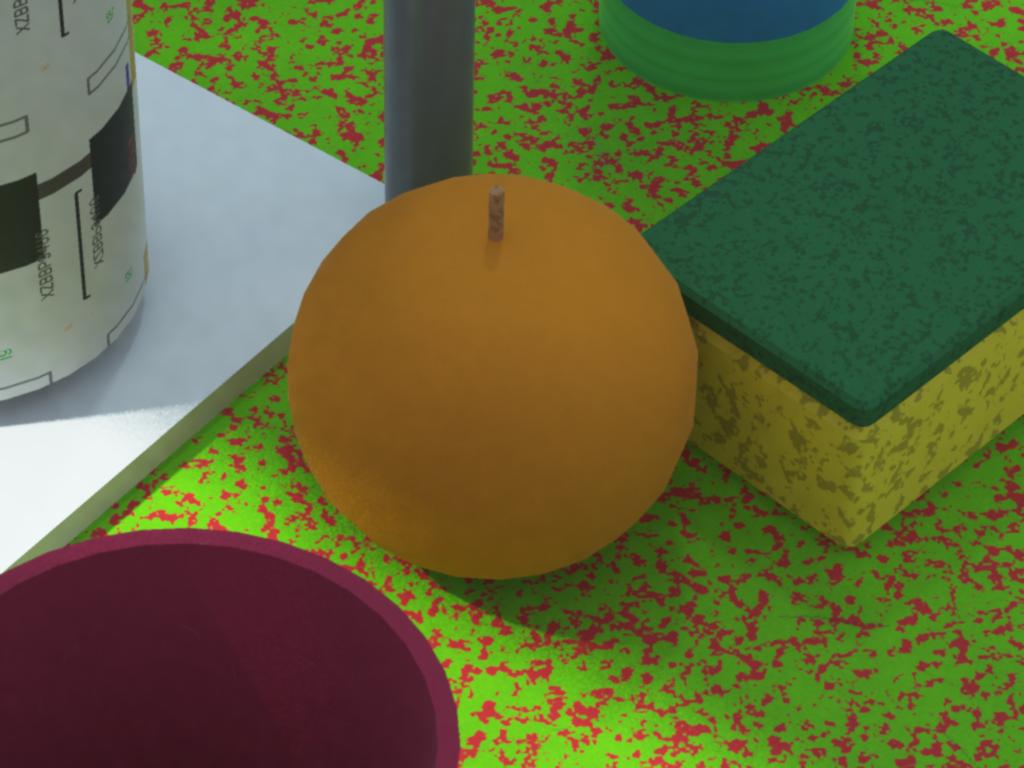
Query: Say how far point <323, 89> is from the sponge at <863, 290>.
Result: 13.9 cm
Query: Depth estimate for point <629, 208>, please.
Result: 72.1 cm
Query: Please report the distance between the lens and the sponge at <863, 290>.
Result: 65.3 cm
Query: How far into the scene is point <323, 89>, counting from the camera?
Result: 74.4 cm
